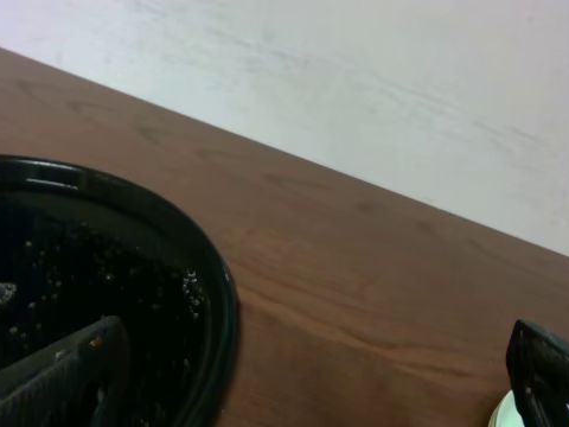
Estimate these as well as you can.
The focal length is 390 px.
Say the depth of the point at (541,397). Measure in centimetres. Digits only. 7.7
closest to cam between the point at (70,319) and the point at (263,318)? point at (70,319)
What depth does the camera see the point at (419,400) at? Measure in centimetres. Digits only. 29.4
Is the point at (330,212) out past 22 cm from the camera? yes
